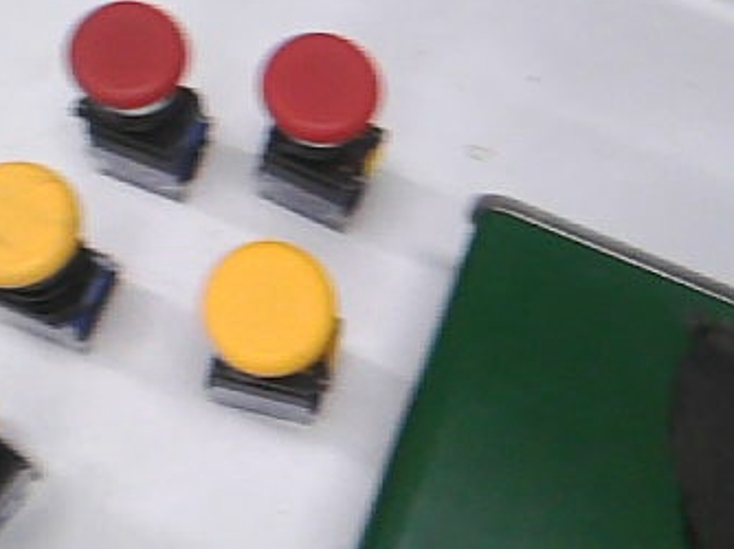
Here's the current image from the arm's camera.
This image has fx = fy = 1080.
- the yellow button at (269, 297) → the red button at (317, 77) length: 3 inches
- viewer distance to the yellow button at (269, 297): 12 inches
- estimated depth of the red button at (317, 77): 13 inches
